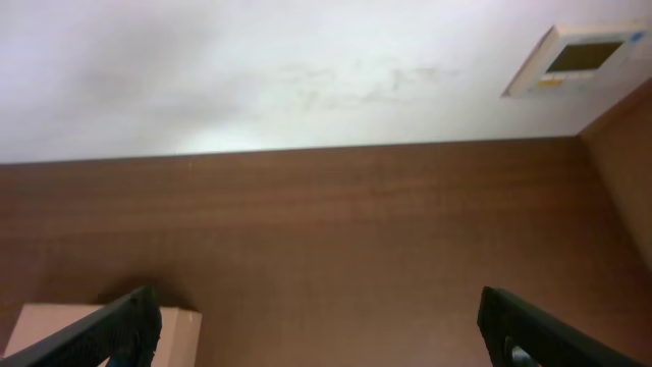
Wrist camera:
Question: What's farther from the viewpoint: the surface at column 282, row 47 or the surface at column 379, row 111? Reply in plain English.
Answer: The surface at column 379, row 111, by depth.

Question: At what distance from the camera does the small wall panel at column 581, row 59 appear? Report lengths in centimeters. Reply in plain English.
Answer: Maybe 47.7 centimeters.

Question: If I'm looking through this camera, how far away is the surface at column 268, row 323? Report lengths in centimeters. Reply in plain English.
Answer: Around 50.3 centimeters.

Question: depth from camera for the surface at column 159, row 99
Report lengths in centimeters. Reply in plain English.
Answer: Maybe 49.9 centimeters.

